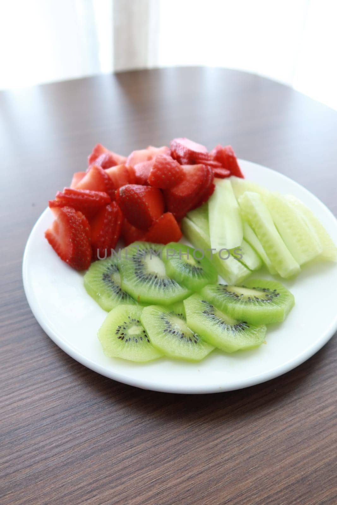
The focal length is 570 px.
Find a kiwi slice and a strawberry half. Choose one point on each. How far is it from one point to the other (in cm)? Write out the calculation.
Kiwi slice: at (252, 301), depth ≈ 29.6 cm
Strawberry half: at (70, 238), depth ≈ 31.9 cm
Gap across the image ≈ 10.4 cm
Depth gap = 31.9 - 29.6 = 2.3 cm
Total distance = √(gap across the image² + depth gap²) = √(10.4² + 2.3²) = 10.7 cm
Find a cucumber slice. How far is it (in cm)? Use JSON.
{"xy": [267, 234], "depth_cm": 32.6}
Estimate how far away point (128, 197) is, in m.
0.331
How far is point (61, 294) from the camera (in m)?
0.306
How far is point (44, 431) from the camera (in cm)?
26.2
